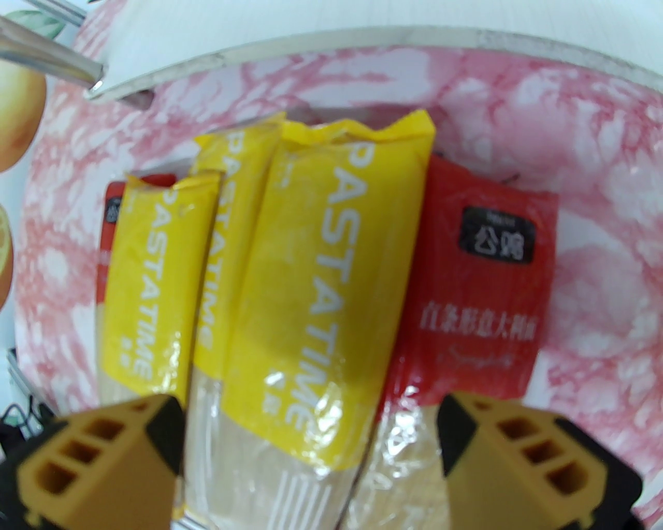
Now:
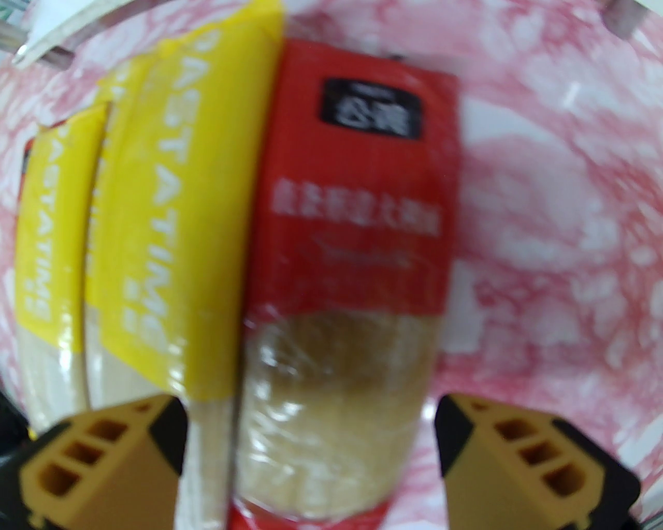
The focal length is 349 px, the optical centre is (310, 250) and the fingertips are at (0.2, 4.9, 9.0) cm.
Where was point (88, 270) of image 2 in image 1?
[201, 340]
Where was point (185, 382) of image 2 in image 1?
[327, 458]
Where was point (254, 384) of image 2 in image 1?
[381, 454]
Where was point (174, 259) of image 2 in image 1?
[330, 364]
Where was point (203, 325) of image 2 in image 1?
[352, 416]
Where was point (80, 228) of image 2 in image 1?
[192, 299]
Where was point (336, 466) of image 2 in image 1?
[431, 510]
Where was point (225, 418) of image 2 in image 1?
[350, 480]
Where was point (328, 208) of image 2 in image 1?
[461, 324]
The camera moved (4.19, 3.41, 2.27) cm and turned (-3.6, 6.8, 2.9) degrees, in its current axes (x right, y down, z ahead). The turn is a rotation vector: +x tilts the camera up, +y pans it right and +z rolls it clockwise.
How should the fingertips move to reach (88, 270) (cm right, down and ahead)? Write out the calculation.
Same point in image 1: (201, 340)
Lens distortion: too large to triangulate
Estimated depth ≈ 16.4 cm
Right of the camera ≈ -12.5 cm
Down from the camera ≈ 1.2 cm
From the fingertips = (right, down, depth) − fingertips = (-12.5, 1.2, 16.4) − (0.2, 4.9, 9.0) = (-12.7, -3.7, 7.4) cm
Would the fingertips close on that exact spot? no
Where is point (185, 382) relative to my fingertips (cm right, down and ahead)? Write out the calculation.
Same point in image 1: (327, 458)
Lens distortion: too large to triangulate
Estimated depth ≈ 11.4 cm
Right of the camera ≈ -4.6 cm
Down from the camera ≈ 4.9 cm
From the fingertips = (right, down, depth) − fingertips = (-4.6, 4.9, 11.4) − (0.2, 4.9, 9.0) = (-4.8, 0.0, 2.4) cm
Would the fingertips close on that exact spot? no
